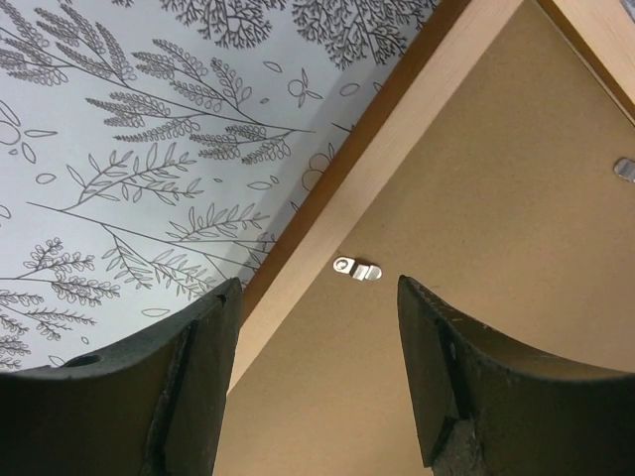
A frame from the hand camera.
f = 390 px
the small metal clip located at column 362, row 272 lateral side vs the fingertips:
right
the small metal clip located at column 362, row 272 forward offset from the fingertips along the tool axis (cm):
2.0
